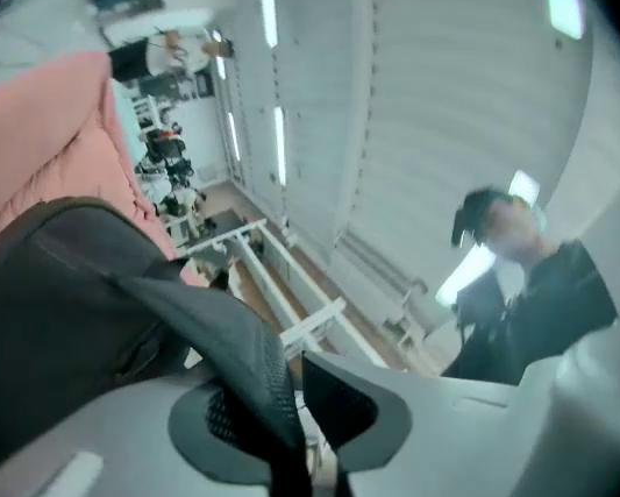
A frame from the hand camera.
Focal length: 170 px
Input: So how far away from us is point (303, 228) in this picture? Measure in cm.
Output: Point (303, 228) sits about 407.2 cm away.
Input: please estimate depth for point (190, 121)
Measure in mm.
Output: Around 3981 mm.
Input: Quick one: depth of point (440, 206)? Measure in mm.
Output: The camera is 1613 mm from point (440, 206).
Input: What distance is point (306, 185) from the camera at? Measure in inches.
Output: It's about 131.9 in away.
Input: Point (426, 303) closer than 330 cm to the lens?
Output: yes
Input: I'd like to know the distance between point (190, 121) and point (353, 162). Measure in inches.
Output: My estimate is 204.3 in.
